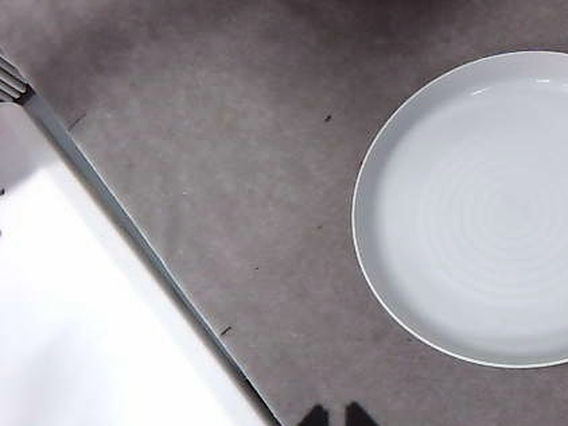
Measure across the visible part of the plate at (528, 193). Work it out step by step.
Physical span ~ 18.4 cm
Edges: (526, 53), (526, 367)
Apparent span = 367 - 53 = 314 px
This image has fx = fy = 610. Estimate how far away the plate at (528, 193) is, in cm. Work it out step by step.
Depth = focal length * physical span / apparent span = 610 * 18.4 / 314 = 35.7 cm
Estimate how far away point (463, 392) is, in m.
0.339
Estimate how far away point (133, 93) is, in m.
0.471
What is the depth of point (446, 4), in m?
0.403
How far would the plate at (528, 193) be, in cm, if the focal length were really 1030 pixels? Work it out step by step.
Depth = focal length * physical span / apparent span = 1030 * 18.4 / 314 = 60.4 cm
